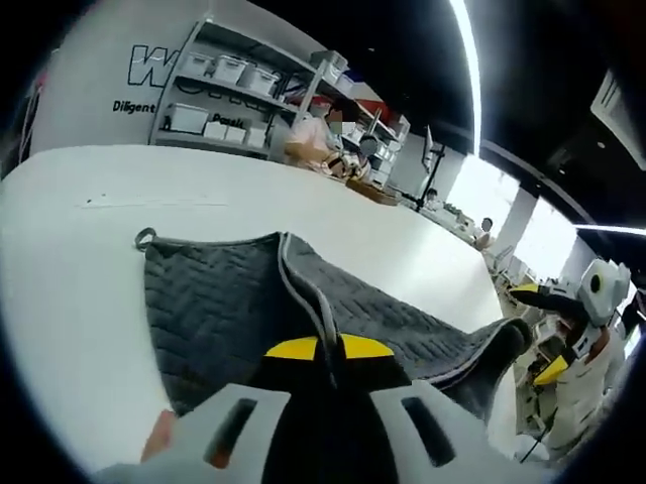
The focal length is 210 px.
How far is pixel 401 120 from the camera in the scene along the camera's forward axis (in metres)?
4.397

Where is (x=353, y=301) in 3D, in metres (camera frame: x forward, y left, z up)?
(0.208, -0.027, -0.059)

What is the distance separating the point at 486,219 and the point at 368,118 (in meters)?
3.106

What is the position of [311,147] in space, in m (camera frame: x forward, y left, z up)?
(1.382, 0.109, 0.661)

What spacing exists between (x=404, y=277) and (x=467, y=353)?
0.727 feet

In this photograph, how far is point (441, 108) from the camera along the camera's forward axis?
3511 mm

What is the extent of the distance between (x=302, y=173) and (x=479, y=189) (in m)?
5.376

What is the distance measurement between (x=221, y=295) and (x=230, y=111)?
313.0 cm

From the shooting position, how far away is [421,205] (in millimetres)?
2040

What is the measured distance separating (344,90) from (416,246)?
332.0 cm

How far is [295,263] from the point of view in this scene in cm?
23.0

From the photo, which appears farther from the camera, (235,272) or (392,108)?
(392,108)

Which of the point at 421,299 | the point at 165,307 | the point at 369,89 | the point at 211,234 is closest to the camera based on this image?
the point at 165,307

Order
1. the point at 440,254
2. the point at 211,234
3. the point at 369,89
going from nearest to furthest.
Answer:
the point at 211,234 < the point at 440,254 < the point at 369,89

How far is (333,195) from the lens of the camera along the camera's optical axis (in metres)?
0.830

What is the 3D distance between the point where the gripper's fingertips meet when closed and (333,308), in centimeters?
7.0

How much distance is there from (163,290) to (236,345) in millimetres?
78

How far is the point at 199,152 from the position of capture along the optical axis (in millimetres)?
685

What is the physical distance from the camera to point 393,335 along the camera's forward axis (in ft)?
0.598

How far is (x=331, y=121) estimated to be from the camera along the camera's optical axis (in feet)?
4.873

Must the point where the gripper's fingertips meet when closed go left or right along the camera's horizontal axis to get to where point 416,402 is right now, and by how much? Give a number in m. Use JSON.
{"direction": "right", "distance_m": 0.032}

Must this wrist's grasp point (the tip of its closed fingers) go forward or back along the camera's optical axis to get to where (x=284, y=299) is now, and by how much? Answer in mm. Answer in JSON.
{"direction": "forward", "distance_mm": 65}

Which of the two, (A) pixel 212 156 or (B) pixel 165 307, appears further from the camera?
(A) pixel 212 156

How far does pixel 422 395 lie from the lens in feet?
0.171

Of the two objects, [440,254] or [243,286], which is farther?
[440,254]

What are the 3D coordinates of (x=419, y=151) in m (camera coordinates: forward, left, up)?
(4.745, -2.353, 2.325)

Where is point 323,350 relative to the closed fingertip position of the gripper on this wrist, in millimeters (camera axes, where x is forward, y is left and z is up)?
(-24, -1, -5)
